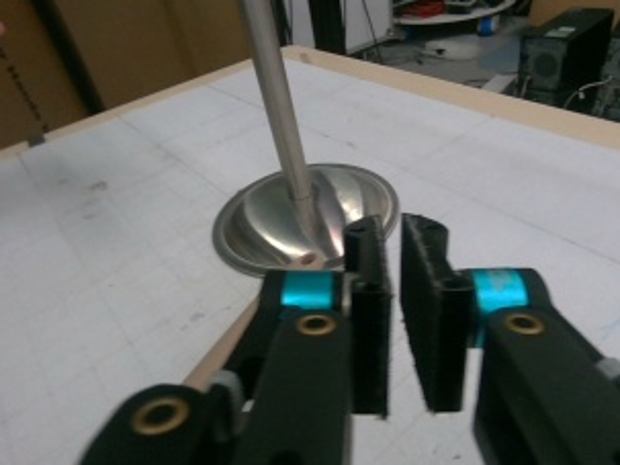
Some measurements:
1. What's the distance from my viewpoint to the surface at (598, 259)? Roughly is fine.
263 mm.
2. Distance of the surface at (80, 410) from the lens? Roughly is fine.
250 mm.
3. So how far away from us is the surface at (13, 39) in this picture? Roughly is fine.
1483 mm.
